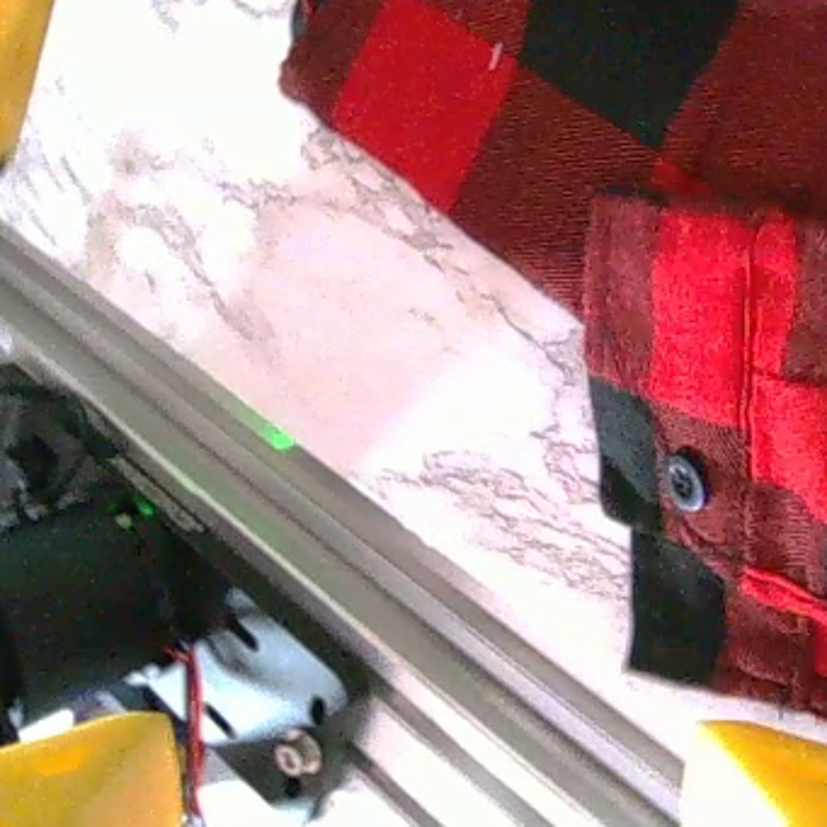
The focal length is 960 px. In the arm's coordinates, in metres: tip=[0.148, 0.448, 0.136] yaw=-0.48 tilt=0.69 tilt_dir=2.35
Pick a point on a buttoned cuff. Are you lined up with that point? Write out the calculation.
Buttoned cuff: at (791, 466)
Going straight down, the gripper lands at: (786, 499)
Error right in the picture ≈ 0.001 m
Error up in the picture ≈ 0.007 m
Picture right, in the arm's axes = (cos(yaw), sin(yaw)) = (cos(-0.48), sin(-0.48)) = (0.887, -0.462)
Picture up, in the arm's axes = (-sin(yaw), cos(yaw)) = (0.462, 0.887)
Move = error right * picture right + error up * picture up = 0.001 * (0.887, -0.462) + 0.007 * (0.462, 0.887) = (0.004, 0.006) m
Goal = tip + move = (0.148, 0.448) + (0.004, 0.006) = (0.152, 0.454) m
Length of the move = sqrt(0.004^2 + 0.006^2) = 0.007 m
Lined up (within 0.02 m)? 0.007 < 0.02, so yes
